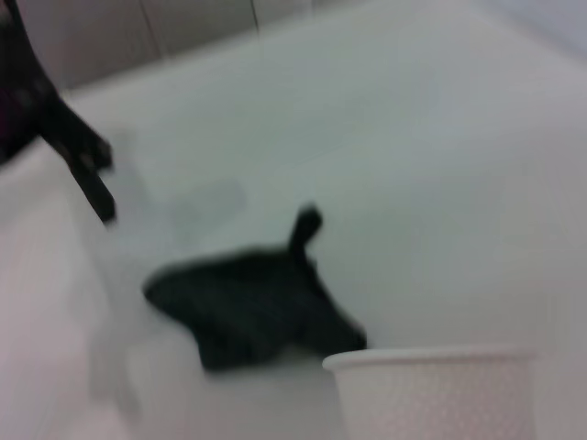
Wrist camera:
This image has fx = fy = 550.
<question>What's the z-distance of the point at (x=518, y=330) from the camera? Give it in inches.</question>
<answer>13.2 inches or so.</answer>
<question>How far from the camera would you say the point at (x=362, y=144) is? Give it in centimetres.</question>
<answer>Maybe 49.8 centimetres.</answer>
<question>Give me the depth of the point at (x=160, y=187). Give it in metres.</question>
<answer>0.508 metres.</answer>
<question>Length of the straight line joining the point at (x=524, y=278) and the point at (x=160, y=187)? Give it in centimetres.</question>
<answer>Best guess: 31.7 centimetres.</answer>
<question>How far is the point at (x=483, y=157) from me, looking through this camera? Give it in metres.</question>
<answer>Approximately 0.458 metres.</answer>
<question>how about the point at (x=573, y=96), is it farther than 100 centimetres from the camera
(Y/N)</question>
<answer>N</answer>
